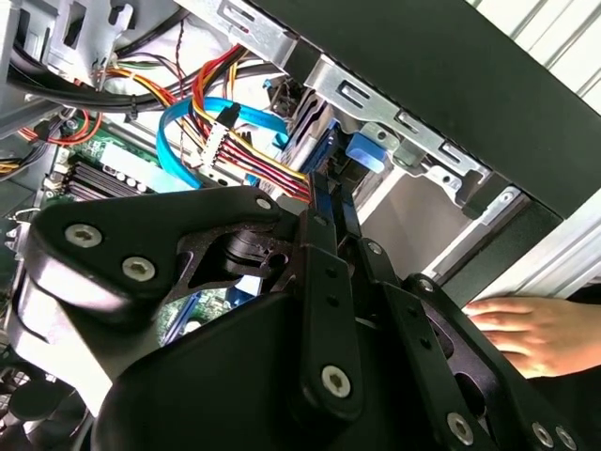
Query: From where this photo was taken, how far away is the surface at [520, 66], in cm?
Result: 12.4
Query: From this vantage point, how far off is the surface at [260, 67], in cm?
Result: 21.8
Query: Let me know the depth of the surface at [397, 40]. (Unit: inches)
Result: 4.7
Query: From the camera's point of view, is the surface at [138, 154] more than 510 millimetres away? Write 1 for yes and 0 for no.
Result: 0
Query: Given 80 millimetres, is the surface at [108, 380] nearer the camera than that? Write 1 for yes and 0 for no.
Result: 1
